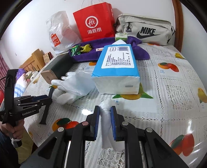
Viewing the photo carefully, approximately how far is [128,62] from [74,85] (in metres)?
0.136

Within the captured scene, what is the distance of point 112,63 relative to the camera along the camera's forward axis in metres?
0.155

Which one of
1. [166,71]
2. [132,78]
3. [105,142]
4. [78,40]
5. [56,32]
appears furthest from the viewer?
[78,40]

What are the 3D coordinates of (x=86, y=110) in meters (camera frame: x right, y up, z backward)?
(-0.040, -0.048, -0.162)

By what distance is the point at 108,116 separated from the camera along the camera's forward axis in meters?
0.109

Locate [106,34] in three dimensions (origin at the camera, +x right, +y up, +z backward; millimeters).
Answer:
(5, 328, -406)

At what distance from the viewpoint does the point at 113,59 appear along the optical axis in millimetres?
166

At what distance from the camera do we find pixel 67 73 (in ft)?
0.839

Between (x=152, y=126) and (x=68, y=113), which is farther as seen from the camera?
(x=68, y=113)

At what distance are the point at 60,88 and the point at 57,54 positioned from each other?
1.694ft

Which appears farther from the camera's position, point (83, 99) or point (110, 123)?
point (83, 99)

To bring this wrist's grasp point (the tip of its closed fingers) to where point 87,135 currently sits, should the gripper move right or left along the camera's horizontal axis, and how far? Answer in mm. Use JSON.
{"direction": "left", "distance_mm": 17}

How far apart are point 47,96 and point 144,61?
0.348 metres

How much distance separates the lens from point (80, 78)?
229 millimetres

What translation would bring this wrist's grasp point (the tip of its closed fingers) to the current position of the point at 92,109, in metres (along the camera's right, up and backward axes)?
(-0.029, -0.008, -0.032)

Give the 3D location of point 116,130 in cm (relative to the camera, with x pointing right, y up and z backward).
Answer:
(1.1, -4.0, -6.7)

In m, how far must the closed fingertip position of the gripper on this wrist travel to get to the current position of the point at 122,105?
0.041

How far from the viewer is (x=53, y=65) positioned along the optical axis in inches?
8.84

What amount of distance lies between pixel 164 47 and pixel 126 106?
1.375 ft

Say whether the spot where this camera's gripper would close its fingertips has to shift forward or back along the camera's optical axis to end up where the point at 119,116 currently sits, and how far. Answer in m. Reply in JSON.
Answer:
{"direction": "back", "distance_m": 0.038}

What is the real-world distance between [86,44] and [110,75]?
15.81 inches

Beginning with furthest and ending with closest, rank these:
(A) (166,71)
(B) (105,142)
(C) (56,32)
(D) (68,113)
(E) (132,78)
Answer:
(C) (56,32), (A) (166,71), (D) (68,113), (E) (132,78), (B) (105,142)

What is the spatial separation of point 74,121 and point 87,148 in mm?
64

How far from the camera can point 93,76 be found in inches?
5.72

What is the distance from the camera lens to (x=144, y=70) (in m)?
0.208

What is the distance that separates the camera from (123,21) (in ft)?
1.079
